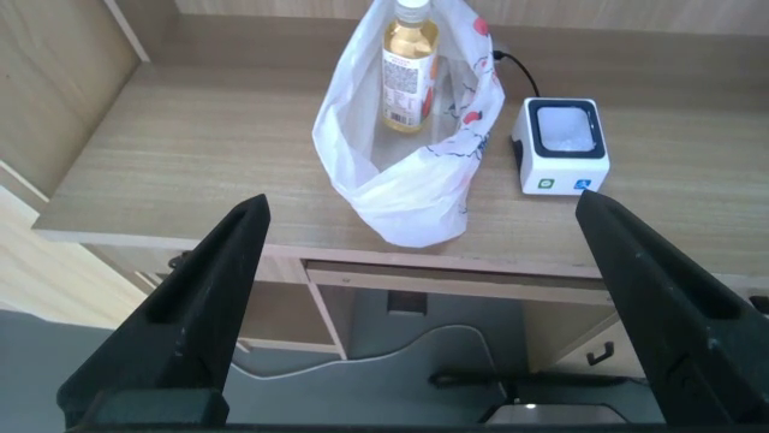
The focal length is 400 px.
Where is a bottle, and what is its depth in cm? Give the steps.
Pixel: (410, 43)
Endpoints: (382, 66), (436, 66)
Size in pixels = 436 - 382 = 54 px
True size: about 6.7 cm
Distance = focal length * true size / size in pixels = 400 * 6.7 / 54 = 49.6 cm
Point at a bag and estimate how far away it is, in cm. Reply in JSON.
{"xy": [401, 175], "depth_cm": 39.0}
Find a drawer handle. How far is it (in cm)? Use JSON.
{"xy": [594, 361], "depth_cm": 83.6}
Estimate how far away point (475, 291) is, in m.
0.579
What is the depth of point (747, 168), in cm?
53.4
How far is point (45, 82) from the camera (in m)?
0.520
